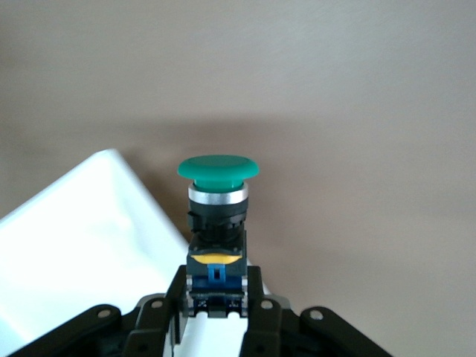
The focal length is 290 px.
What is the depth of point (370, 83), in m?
0.30
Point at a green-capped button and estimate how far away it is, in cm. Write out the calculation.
Pixel: (217, 167)
Opposite edges: (178, 173), (258, 173)
Span in the image = 258 - 178 = 80 px
Actual span ≈ 3.8 cm
Distance from the camera = focal length × actual span / span in the image = 290 × 3.8 / 80 = 13.8 cm
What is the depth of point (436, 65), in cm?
29.1
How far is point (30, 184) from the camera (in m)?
0.37
